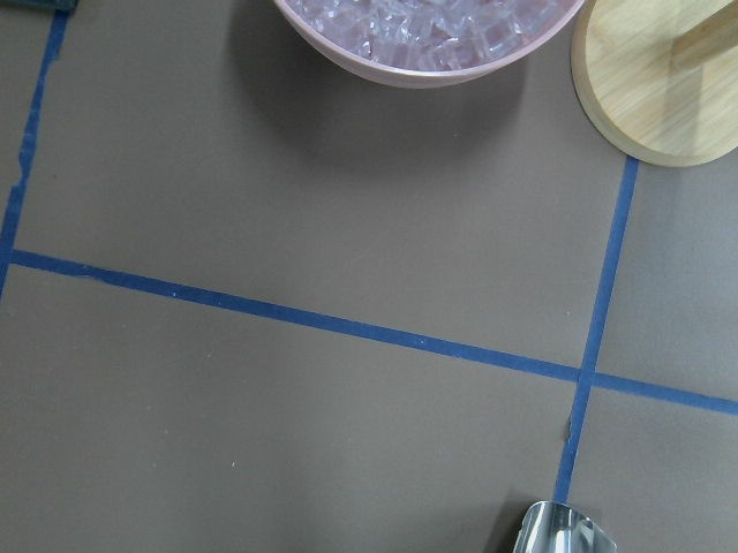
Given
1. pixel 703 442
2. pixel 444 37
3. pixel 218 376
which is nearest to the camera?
pixel 444 37

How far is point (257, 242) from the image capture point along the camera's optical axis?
36.0 cm

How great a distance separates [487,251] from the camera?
1.218 ft

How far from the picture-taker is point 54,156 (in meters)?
0.350

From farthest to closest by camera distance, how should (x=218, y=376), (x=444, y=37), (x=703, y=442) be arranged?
(x=703, y=442) → (x=218, y=376) → (x=444, y=37)

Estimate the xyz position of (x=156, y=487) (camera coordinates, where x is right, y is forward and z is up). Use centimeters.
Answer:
(-14.2, 35.3, -14.2)

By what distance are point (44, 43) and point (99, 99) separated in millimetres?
52

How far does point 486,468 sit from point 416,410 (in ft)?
0.207

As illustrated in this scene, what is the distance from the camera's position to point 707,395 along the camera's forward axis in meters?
0.382

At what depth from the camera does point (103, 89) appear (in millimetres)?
353

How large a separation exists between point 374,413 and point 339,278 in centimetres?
9.5

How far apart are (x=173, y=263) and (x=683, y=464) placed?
1.259 ft

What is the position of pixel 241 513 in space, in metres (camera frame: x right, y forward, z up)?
(-0.086, 0.357, -0.160)

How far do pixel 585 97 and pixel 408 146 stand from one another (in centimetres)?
12.8

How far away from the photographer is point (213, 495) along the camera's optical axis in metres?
0.356

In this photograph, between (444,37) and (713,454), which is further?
(713,454)

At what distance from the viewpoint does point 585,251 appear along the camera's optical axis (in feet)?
1.234

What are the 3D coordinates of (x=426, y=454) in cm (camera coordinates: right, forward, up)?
(3.8, 36.7, -12.4)

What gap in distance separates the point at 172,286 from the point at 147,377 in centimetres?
6.3

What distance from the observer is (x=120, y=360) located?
1.156ft

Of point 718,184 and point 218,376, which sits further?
point 718,184

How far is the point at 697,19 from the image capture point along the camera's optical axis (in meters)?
0.370

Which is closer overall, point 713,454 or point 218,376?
point 218,376
